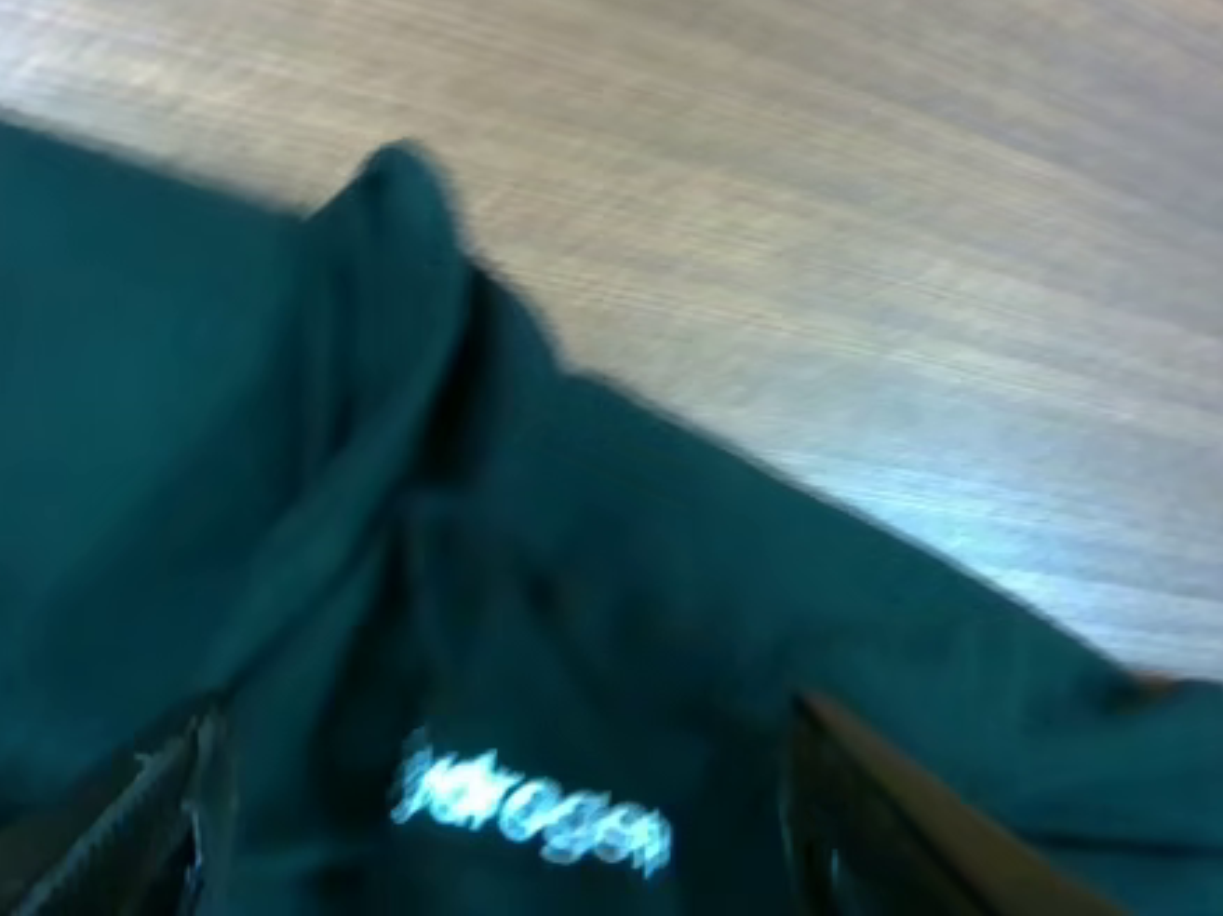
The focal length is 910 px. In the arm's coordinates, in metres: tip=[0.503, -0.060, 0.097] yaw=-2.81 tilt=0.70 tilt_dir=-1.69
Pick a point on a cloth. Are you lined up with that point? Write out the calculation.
Cloth: pixel (199, 456)
Spot straight below the gripper: (337, 649)
Gap right in the image ~ -0.031 m
Gap up in the image ~ 0.040 m
Image right, in the arm's axes = (cos(yaw), sin(yaw)) = (cos(-2.81), sin(-2.81)) = (-0.946, -0.326)
Image up, in the arm's axes = (-sin(yaw), cos(yaw)) = (0.326, -0.946)
Move = gap right * image right + gap up * image up = -0.031 * (-0.946, -0.326) + 0.040 * (0.326, -0.946) = (0.042, -0.028) m
New position = tip + move = (0.503, -0.060) + (0.042, -0.028) = (0.545, -0.088) m
Length of the move = sqrt(0.042**2 + (-0.028)**2) = 0.050 m
Lined up (within 0.02 m)? 0.050 >= 0.02, so no
